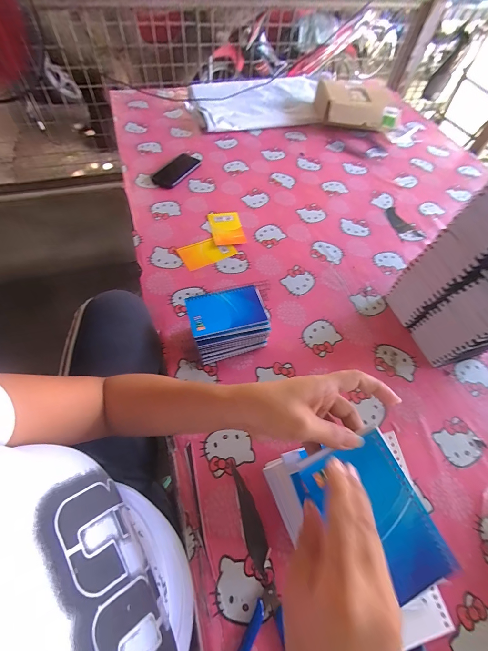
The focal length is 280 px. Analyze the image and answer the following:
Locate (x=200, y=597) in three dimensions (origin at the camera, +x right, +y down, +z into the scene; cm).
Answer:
(-5.8, 36.0, 34.1)

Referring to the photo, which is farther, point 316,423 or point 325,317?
point 325,317

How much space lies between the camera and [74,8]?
1131 millimetres

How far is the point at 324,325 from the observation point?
59.9 cm

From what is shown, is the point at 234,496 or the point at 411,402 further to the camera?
the point at 411,402

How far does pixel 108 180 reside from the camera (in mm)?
1401

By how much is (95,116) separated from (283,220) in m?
1.144

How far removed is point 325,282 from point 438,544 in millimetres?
529

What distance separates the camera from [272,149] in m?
0.978

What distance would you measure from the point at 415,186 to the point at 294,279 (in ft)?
1.966

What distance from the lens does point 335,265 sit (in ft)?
2.307

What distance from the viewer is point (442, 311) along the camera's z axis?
516 mm

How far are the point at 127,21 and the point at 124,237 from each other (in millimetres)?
833

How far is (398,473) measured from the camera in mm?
233

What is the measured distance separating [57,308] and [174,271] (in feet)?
5.114

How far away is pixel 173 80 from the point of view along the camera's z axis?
1.219 metres

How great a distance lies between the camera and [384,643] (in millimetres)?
131

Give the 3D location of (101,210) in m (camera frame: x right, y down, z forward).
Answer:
(-0.724, -0.575, 1.438)

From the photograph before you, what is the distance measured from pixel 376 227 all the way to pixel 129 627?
0.904 metres

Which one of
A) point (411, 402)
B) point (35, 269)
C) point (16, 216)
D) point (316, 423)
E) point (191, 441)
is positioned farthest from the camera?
point (35, 269)

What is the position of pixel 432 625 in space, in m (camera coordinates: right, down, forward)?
(0.164, 0.261, 0.225)

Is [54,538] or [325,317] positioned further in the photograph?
[325,317]

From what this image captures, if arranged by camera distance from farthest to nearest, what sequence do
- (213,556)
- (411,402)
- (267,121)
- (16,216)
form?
(16,216) → (267,121) → (411,402) → (213,556)
